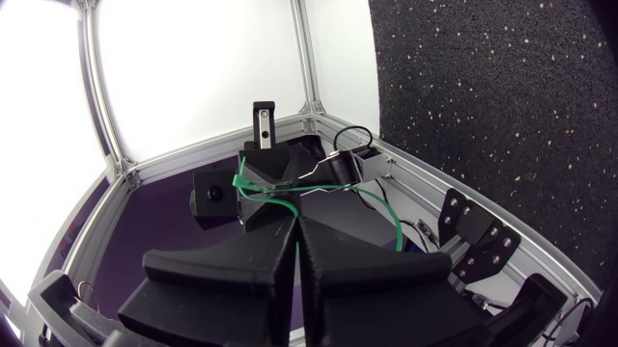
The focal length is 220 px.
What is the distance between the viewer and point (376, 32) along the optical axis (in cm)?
37.0

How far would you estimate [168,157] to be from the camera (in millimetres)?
662

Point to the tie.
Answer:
[384, 204]

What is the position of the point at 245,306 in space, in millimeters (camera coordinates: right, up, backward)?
(-11, -29, -37)

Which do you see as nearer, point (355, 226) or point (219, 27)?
point (219, 27)

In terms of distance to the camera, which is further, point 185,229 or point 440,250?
point 185,229

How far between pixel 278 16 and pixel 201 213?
713mm

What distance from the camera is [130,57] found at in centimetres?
51.4

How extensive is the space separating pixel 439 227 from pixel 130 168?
0.905 meters

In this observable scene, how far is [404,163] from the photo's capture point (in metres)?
0.402

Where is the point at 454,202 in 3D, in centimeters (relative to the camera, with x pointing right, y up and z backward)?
(24.7, -6.4, -28.4)

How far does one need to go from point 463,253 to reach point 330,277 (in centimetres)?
29.4

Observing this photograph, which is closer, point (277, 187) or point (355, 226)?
point (277, 187)

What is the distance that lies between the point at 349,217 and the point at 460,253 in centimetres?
162.9

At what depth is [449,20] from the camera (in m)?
0.212

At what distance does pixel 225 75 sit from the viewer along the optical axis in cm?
66.8

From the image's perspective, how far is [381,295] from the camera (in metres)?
0.037

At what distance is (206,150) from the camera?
27.86 inches
